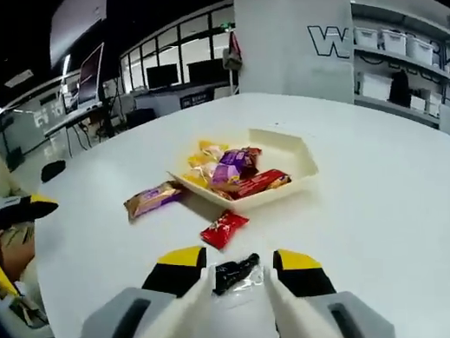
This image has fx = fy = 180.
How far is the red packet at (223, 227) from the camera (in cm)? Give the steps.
Actual size ≈ 2.2 cm
Edge pixels: (216, 220), (232, 236)
Apparent size = √((232 − 216)² + (236 − 220)²) = 23 px
Distance from the camera = focal length × actual size ÷ apparent size = 180 × 2.2 ÷ 23 = 17.2 cm
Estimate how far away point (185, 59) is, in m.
3.616
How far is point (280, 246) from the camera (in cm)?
16.2
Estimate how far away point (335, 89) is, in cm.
94.0
